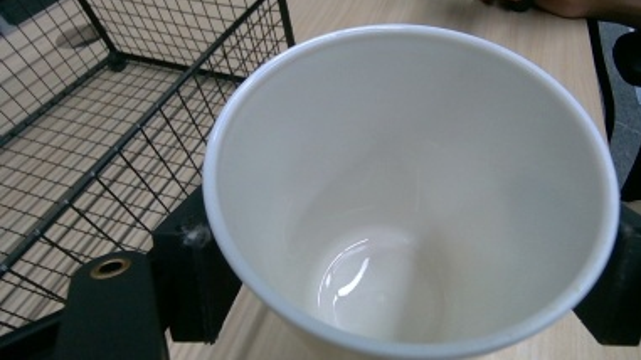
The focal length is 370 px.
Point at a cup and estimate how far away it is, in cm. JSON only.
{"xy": [413, 192], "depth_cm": 11.0}
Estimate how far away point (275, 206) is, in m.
0.08
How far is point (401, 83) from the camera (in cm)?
8.4
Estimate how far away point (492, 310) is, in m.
0.07
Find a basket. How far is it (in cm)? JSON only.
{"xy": [108, 108], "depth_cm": 31.1}
